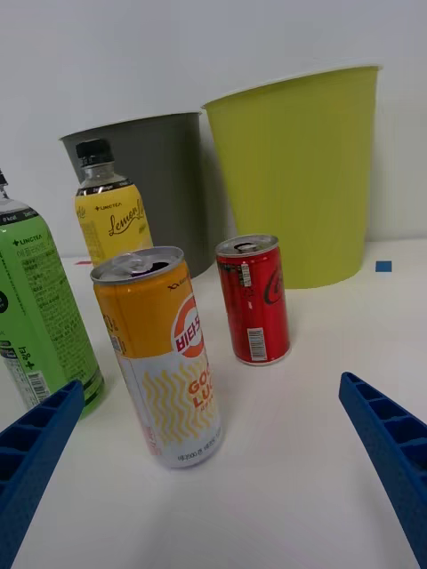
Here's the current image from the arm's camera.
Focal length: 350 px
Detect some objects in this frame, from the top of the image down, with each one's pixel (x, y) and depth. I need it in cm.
yellow-green bin: [294, 154], 36.3 cm
dark gray bin: [161, 155], 44.2 cm
yellow bottle: [109, 209], 31.3 cm
red soda can: [250, 268], 26.8 cm
orange and white can: [145, 298], 17.4 cm
green bottle: [45, 345], 25.2 cm

